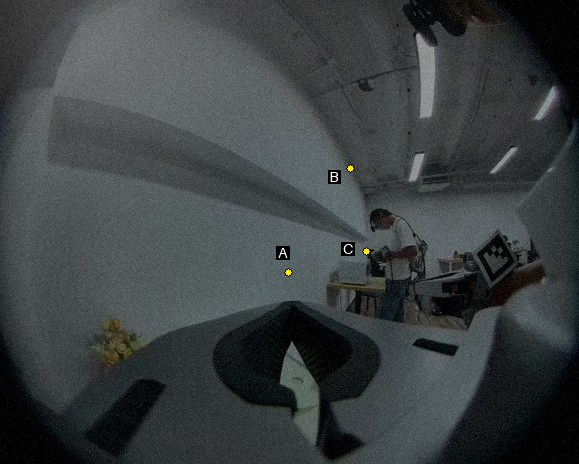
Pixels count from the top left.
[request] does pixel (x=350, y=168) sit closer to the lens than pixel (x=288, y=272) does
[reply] No
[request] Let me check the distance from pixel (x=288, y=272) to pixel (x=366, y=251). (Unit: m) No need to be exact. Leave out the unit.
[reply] 4.2
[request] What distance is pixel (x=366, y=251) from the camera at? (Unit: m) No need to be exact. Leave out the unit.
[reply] 4.3
